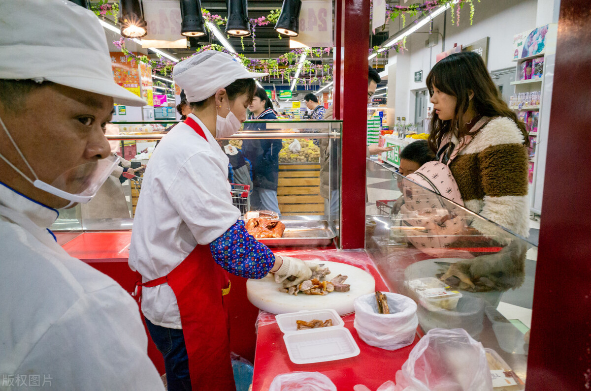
What's the z-distance of the white foam tray at (320,345) from the camera? Measure in feet. Round it. Number only.
Answer:
4
Checking: how far is the glass display case at (262,169) from my camera right now? Measure in feet. Round it. Number only.
Answer:
7
Okay, the stainless steel tray at (303,234) versus the white chef cap at (208,74): which one's closer to the camera?
Answer:
white chef cap
Does the surface at (328,308) lie beyond 9 ft of the camera?
Answer:
No.
Range to the surface at (288,15)? Measure in feet. Round it. Number only.
Answer:
7
Out of the surface at (57,75) and the surface at (358,12), which is closer in?
Answer:
surface at (57,75)
How much distance lies between the white foam tray at (320,345) and the white chef cap at (208,74), point to point? Measure in feet. Round it. Number only.
Answer:
3
Please estimate how far the stainless steel tray at (303,234) lies from the surface at (358,12). Measure in feet. Round it. Number only.
Answer:
3
